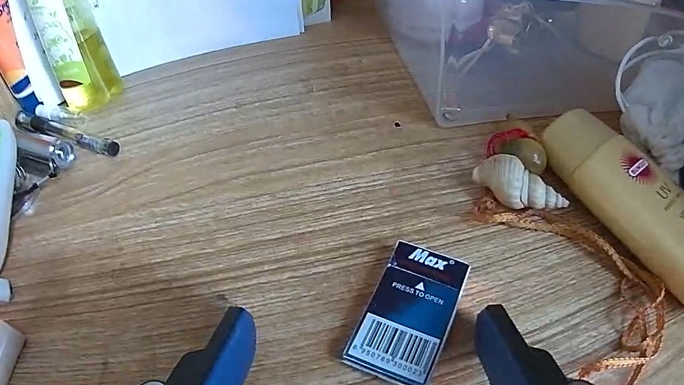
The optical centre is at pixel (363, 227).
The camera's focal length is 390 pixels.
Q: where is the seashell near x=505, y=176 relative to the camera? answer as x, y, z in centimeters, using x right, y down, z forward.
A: (5.4, -1.4, 14.4)
